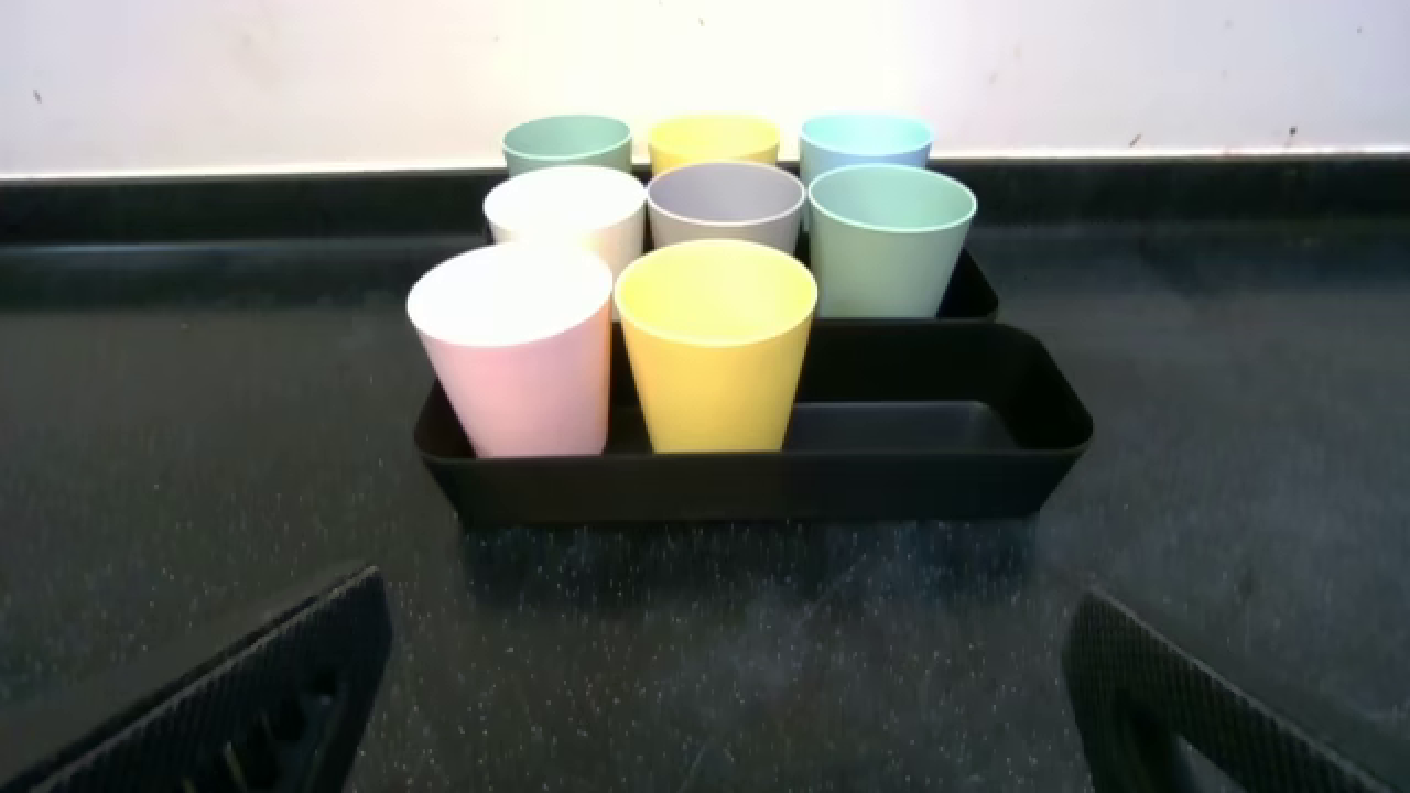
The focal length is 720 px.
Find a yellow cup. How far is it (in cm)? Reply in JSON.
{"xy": [717, 296], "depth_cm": 29.9}
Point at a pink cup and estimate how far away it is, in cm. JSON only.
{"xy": [507, 305], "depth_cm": 29.0}
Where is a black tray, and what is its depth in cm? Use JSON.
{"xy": [941, 421], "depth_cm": 33.6}
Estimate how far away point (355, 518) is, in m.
0.305
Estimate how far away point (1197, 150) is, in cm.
46.8
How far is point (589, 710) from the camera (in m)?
0.235
